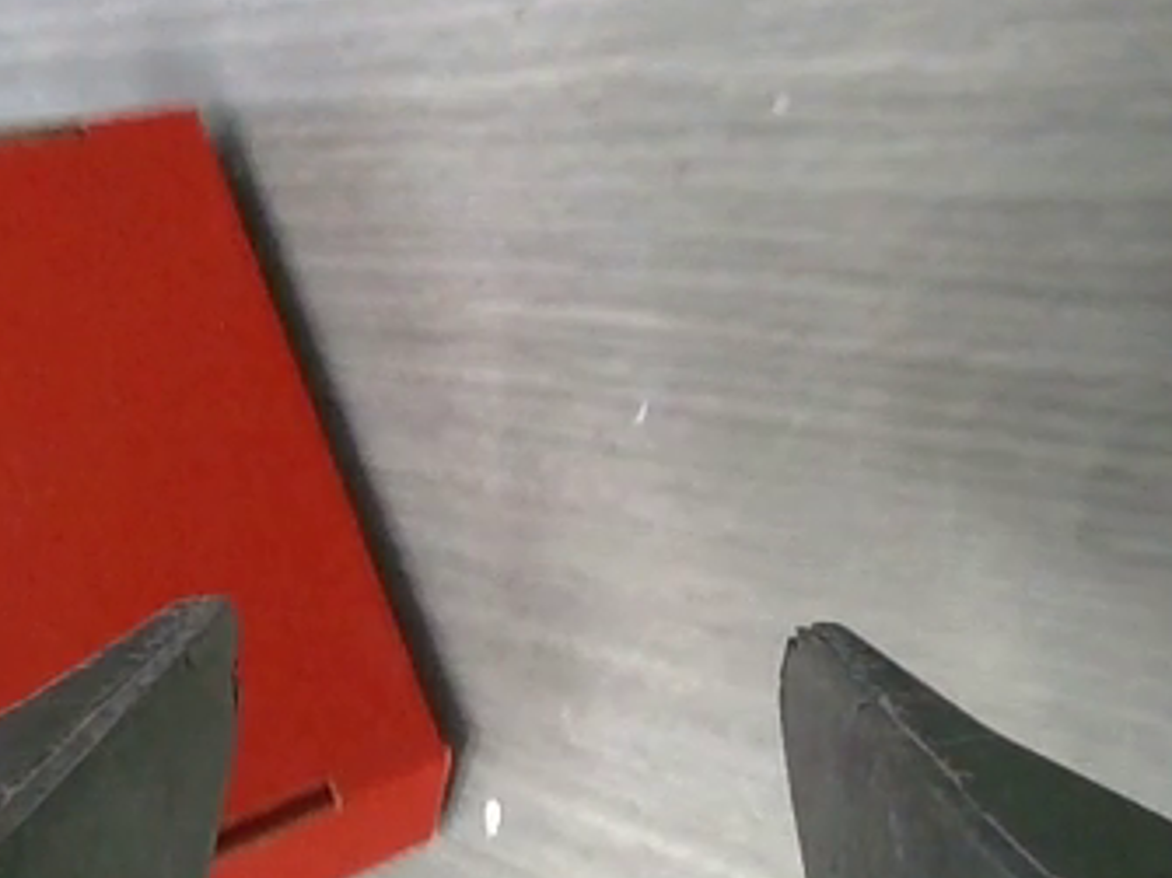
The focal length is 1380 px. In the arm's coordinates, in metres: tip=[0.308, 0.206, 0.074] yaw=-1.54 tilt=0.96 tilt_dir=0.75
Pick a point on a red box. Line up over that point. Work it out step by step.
Red box: at (15, 355)
Spot straight below the gripper: (794, 544)
Error right in the image ≈ -0.109 m
Error up in the image ≈ 0.021 m
Image right, in the arm's axes = (cos(yaw), sin(yaw)) = (cos(-1.54), sin(-1.54)) = (0.031, -1.000)
Image up, in the arm's axes = (-sin(yaw), cos(yaw)) = (1.000, 0.031)
Move = error right * image right + error up * image up = -0.109 * (0.031, -1.000) + 0.021 * (1.000, 0.031) = (0.018, 0.110) m
Target = tip + move = (0.308, 0.206) + (0.018, 0.110) = (0.326, 0.316) m
Distance to move = sqrt(0.018^2 + 0.110^2) = 0.111 m
Lined up to begin with (within 0.02 m)? 0.111 >= 0.02, so no
